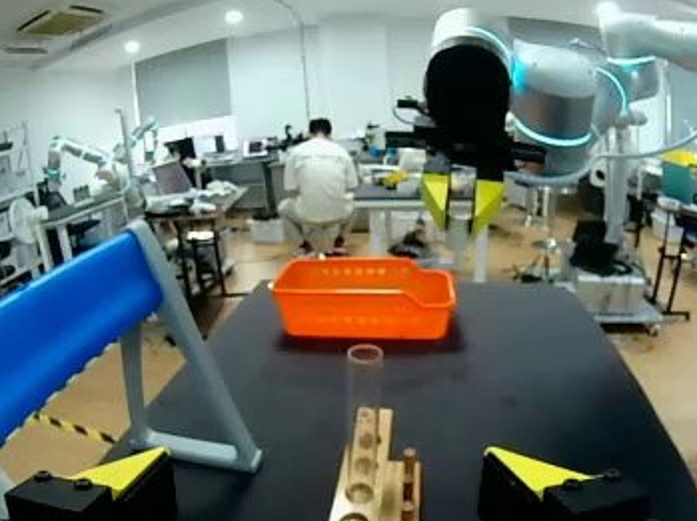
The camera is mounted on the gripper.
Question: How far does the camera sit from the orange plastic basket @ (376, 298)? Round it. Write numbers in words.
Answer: Sixty-four centimetres

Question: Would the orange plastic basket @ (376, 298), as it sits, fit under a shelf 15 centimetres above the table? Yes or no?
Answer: Yes

